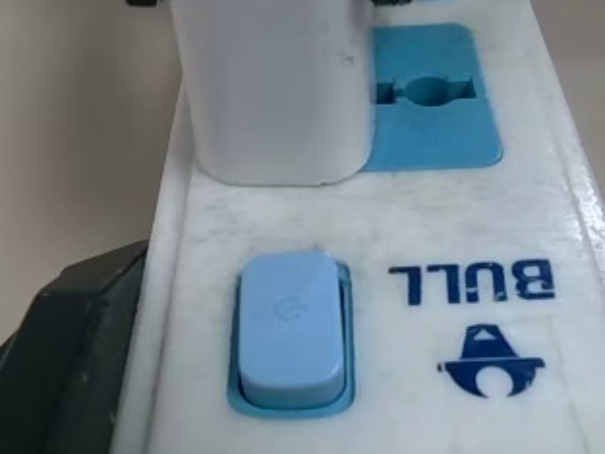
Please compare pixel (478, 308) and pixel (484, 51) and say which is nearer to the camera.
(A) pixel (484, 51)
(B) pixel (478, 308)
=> (B)
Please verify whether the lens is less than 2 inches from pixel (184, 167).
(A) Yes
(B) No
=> (B)
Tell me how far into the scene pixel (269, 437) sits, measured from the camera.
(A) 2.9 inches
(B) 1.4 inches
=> (A)
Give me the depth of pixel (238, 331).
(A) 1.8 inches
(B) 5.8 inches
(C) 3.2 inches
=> (C)
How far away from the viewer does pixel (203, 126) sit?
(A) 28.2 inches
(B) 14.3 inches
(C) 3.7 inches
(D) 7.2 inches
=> (C)
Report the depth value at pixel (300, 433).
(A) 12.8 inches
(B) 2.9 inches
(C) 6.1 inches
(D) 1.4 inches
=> (B)
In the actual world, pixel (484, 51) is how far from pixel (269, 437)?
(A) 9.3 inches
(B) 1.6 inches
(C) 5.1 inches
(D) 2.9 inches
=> (D)
